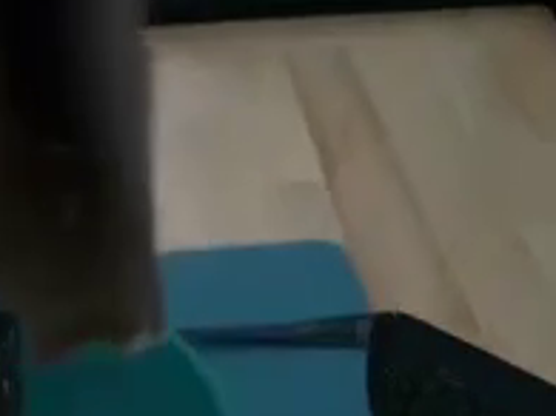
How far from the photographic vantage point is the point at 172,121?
0.555 metres

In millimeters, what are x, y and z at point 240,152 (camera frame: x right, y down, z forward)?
(-23, -32, 537)

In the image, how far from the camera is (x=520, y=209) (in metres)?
0.523

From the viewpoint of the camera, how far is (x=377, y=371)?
0.350 feet

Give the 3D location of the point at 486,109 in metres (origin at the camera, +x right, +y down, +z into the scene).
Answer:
(0.123, -0.060, 0.586)

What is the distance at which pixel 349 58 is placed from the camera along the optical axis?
2.026 feet

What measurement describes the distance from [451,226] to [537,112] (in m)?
0.125

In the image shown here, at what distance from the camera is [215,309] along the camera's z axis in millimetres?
446

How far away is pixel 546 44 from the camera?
645 millimetres

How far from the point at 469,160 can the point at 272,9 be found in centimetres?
18.3

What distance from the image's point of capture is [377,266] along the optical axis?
18.97 inches

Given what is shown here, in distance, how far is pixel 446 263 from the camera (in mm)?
488

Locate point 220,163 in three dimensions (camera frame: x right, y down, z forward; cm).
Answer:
(-3.4, -2.5, 52.9)

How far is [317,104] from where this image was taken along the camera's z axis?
0.578m

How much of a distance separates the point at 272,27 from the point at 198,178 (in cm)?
16.4

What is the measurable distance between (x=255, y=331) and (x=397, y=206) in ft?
0.405

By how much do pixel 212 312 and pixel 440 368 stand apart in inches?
14.06
